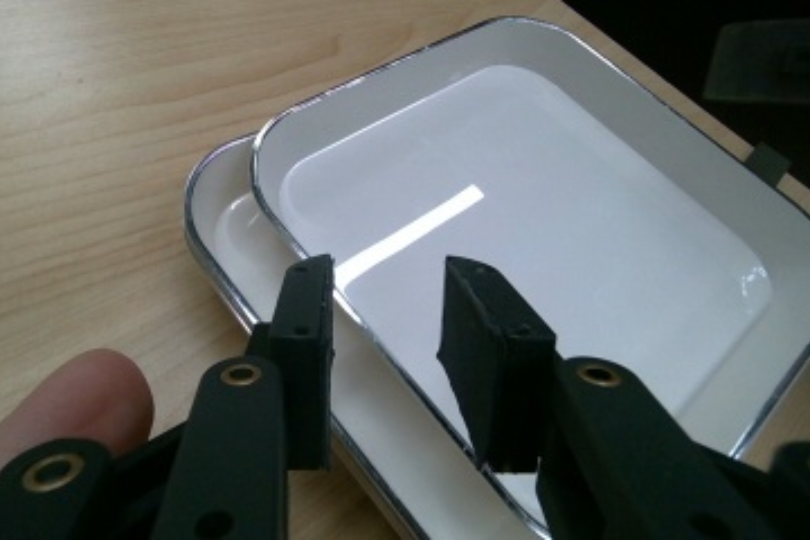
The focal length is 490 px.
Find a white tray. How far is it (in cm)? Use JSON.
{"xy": [493, 151], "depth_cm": 19.6}
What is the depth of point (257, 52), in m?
0.22
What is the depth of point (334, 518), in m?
0.12
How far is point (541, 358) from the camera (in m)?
0.07
